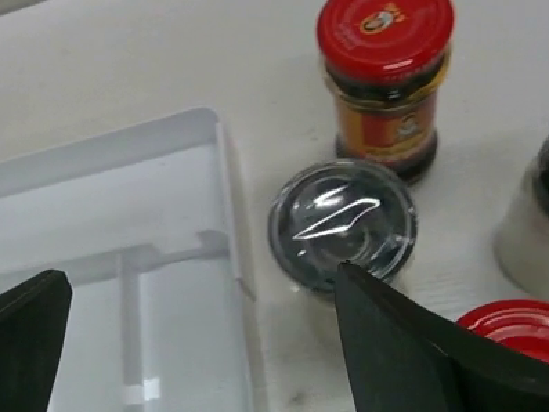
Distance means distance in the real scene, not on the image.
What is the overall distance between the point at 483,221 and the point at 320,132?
0.422 feet

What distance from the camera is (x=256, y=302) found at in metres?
0.361

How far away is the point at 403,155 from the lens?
334 mm

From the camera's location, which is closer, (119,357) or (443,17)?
(443,17)

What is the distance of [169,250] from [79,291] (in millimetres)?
77

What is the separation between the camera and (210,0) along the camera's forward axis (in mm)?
493

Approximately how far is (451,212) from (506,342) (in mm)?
177

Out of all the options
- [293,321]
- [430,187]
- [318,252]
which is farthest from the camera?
[430,187]

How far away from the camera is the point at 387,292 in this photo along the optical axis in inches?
4.77

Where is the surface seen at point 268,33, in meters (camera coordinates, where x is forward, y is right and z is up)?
(0.462, -0.005, 0.145)

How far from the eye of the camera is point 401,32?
265 millimetres

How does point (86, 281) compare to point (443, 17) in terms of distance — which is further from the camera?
point (86, 281)

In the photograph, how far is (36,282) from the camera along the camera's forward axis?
0.408 feet

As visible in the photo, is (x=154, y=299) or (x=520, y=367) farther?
(x=154, y=299)

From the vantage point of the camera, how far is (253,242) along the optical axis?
1.248 feet

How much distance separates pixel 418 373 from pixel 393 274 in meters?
0.134

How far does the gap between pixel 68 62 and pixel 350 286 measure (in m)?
0.448

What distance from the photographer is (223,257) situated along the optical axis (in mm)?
373

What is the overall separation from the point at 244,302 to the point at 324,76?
141mm

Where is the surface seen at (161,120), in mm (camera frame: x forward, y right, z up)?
(393, -83, 62)

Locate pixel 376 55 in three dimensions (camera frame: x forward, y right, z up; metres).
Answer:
(0.261, 0.047, 0.070)

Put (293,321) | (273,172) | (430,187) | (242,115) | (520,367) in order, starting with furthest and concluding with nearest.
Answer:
(242,115), (273,172), (430,187), (293,321), (520,367)

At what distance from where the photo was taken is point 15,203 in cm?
43.4
